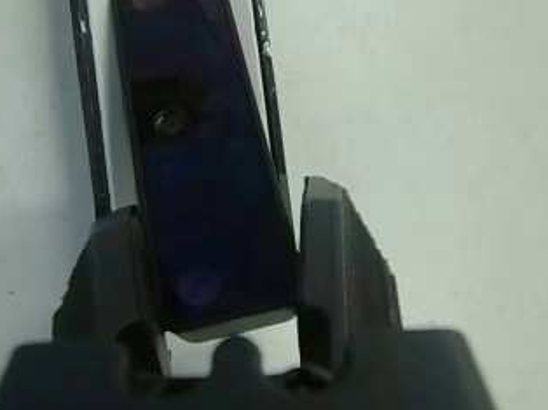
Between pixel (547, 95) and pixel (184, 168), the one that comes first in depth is pixel (184, 168).
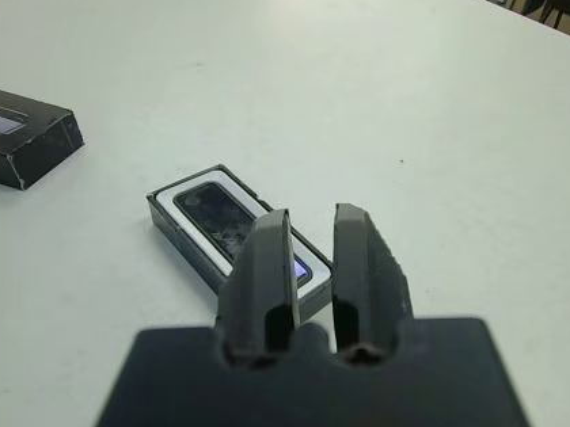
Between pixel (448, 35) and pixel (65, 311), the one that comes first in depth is pixel (65, 311).
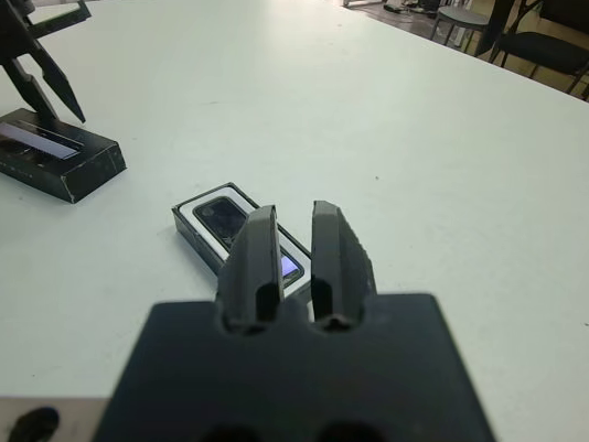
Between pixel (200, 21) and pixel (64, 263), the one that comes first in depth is pixel (64, 263).
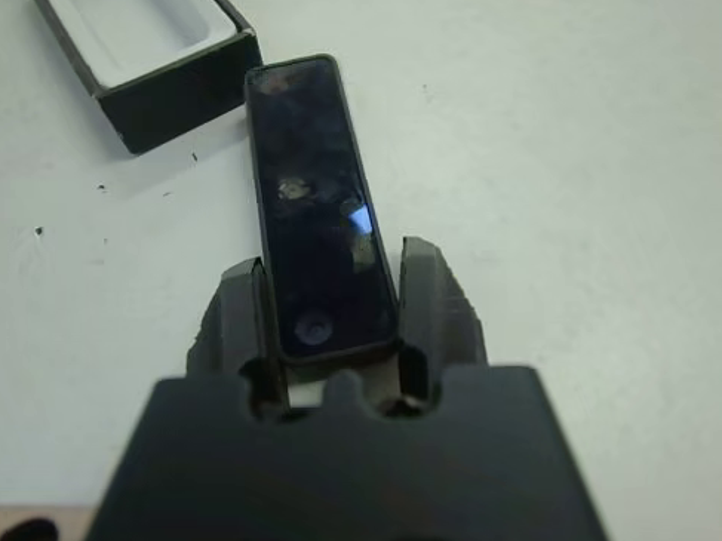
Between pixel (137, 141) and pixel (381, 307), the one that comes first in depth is pixel (381, 307).
